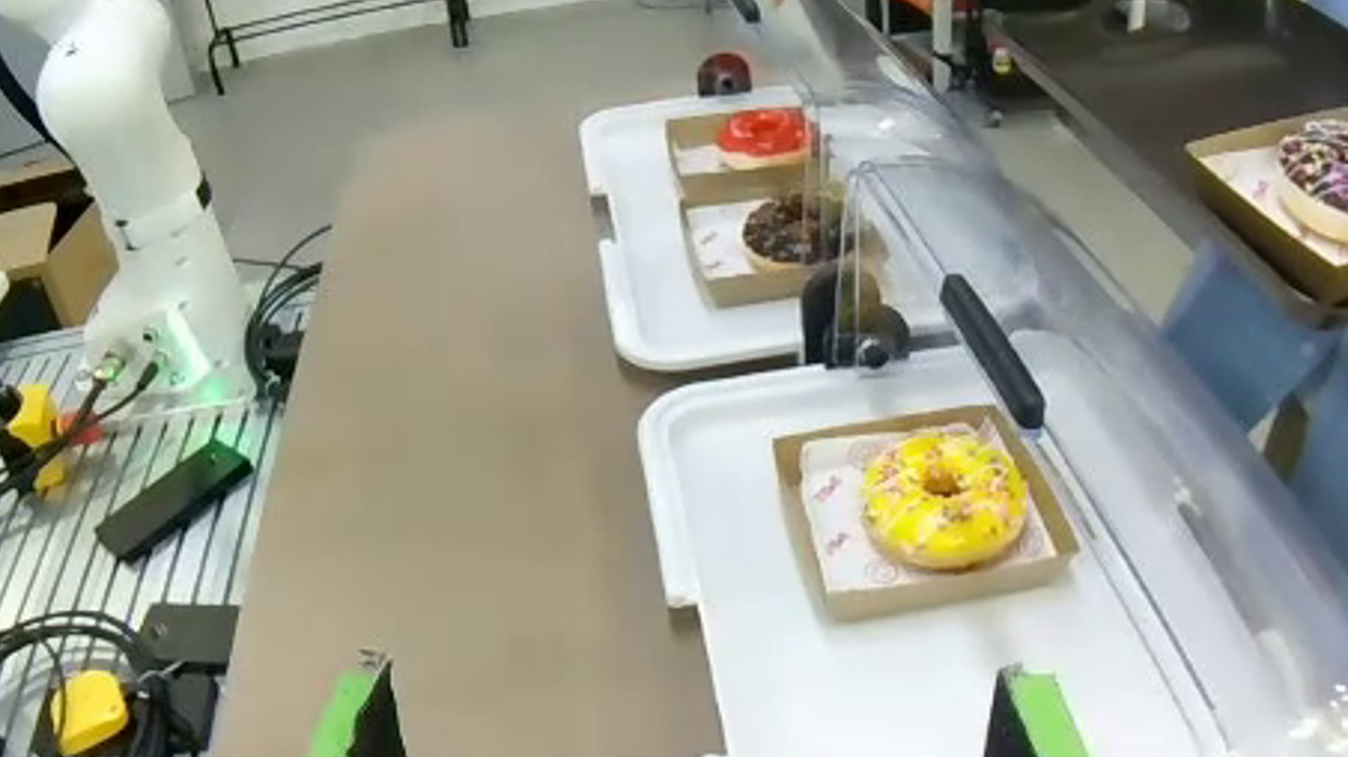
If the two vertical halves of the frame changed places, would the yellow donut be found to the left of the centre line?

yes

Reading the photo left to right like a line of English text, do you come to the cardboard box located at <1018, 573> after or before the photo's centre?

after

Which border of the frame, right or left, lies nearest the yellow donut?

right

